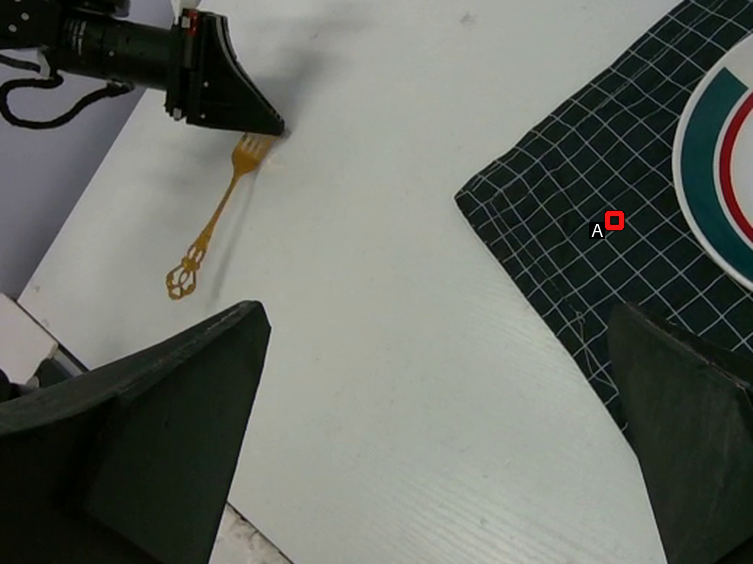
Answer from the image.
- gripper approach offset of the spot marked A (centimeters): 15.7
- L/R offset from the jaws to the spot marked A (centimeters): right 11.1
